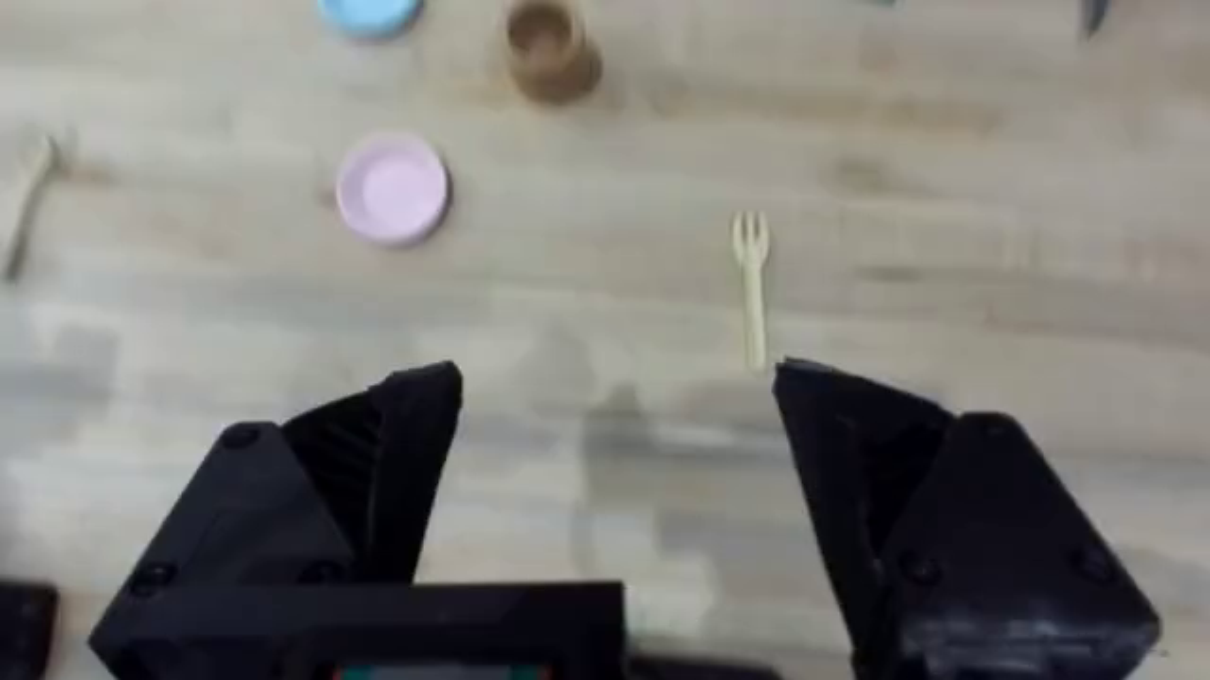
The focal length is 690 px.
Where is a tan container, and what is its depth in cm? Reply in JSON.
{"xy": [553, 50], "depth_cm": 49.3}
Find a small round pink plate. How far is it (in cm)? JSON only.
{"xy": [392, 186], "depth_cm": 49.8}
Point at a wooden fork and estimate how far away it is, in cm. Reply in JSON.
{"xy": [749, 225], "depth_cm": 49.0}
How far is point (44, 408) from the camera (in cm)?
49.0
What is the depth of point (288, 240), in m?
0.500
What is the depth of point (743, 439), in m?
0.475
